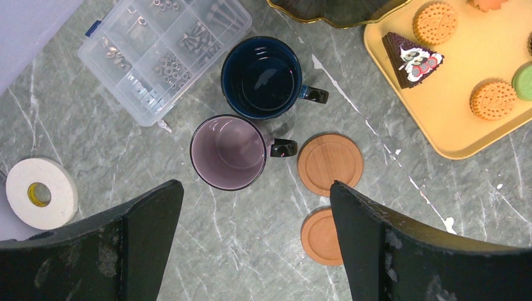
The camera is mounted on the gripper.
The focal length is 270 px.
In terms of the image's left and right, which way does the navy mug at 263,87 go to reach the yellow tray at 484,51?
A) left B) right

B)

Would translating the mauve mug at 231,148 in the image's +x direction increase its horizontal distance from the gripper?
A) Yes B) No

B)

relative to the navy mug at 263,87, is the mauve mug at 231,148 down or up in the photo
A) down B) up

A)

